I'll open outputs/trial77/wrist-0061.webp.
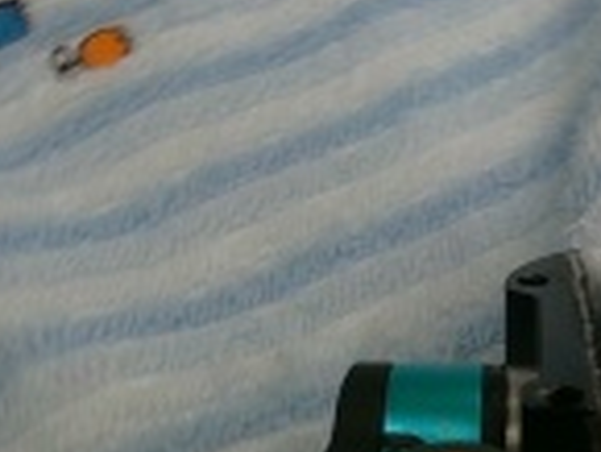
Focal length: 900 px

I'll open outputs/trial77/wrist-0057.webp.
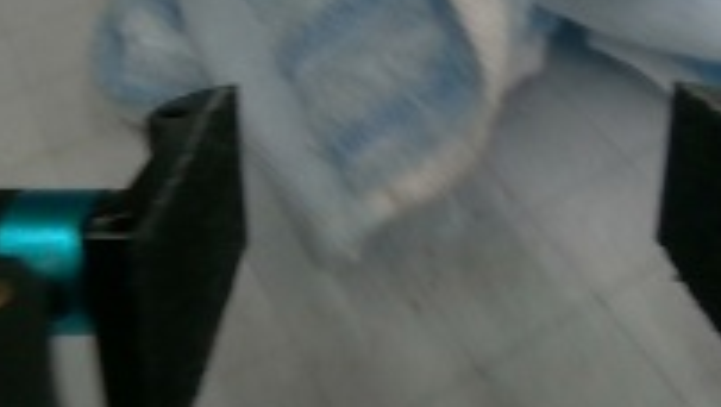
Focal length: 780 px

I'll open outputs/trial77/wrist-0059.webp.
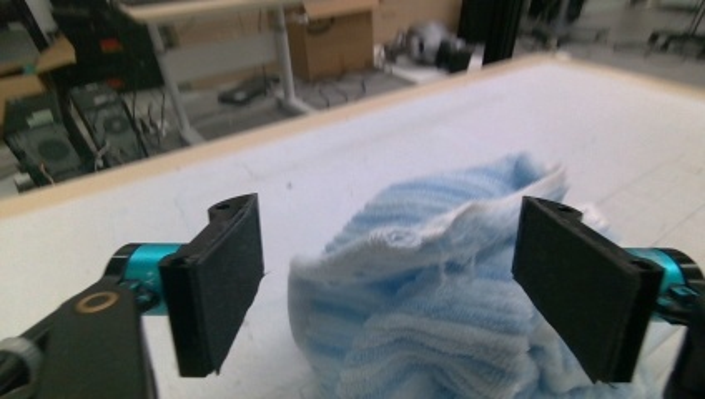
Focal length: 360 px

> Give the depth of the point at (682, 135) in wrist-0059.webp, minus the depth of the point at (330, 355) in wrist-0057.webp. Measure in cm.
25.8
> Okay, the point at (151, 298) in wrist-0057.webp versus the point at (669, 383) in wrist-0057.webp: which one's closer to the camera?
point at (151, 298) in wrist-0057.webp
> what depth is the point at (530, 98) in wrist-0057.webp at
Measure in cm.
15.6
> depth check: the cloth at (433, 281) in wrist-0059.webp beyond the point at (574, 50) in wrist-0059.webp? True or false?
false
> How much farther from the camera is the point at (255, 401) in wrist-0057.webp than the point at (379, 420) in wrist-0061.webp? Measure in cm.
4.5
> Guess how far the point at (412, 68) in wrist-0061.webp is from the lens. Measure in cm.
14.1
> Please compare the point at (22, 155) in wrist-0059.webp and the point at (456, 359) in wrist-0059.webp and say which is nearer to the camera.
point at (456, 359) in wrist-0059.webp
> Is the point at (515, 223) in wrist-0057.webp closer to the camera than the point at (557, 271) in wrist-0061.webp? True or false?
false
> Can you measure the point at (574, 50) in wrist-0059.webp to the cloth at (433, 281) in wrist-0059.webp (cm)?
336.7
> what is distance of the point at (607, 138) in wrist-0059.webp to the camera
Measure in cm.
38.4
